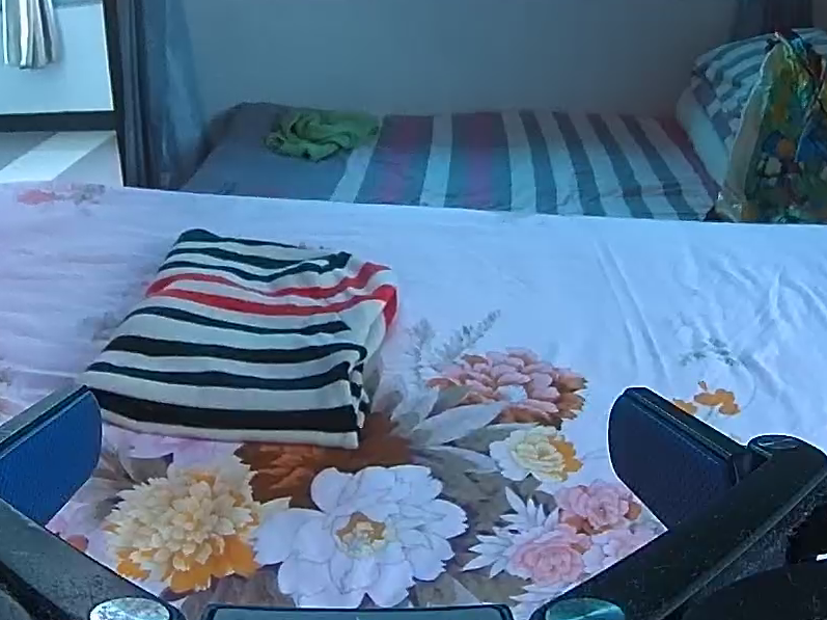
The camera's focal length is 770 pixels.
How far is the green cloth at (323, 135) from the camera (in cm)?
214.6
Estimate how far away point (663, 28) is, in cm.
215.3
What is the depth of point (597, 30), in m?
2.183
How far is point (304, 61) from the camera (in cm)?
230.5
